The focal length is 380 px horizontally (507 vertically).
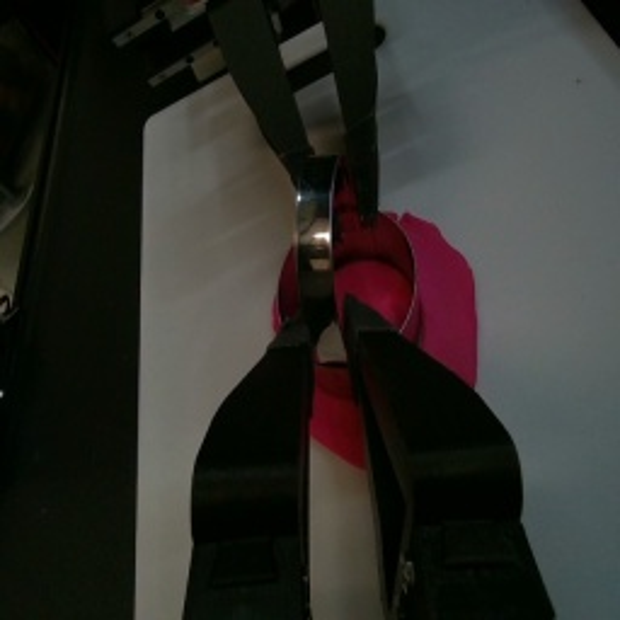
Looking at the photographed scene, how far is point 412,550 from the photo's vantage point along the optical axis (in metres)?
0.07

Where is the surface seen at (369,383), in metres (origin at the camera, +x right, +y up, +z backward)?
(0.017, -0.015, -0.103)

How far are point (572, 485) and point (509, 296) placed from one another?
0.07 metres

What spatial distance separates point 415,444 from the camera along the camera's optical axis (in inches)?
2.99

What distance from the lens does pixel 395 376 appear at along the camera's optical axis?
10.0 centimetres

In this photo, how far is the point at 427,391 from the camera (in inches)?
3.67

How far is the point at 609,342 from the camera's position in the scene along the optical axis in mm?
166

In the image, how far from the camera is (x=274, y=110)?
0.18 metres

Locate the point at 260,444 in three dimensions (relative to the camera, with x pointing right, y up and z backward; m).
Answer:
(-0.010, -0.021, -0.079)

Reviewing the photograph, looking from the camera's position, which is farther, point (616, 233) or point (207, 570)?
point (616, 233)

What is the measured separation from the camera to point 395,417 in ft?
0.28

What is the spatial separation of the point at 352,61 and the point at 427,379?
5.00 inches

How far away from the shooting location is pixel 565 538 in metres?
0.15

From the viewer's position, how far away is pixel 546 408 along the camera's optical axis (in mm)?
164

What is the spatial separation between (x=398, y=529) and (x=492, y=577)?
0.132ft

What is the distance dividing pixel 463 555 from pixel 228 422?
0.169ft

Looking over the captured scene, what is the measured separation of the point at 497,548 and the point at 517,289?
0.14 m

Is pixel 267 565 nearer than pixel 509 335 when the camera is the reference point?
Yes

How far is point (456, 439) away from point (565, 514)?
4.45 inches

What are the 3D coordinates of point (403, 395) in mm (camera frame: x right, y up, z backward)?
(23, -16, -92)
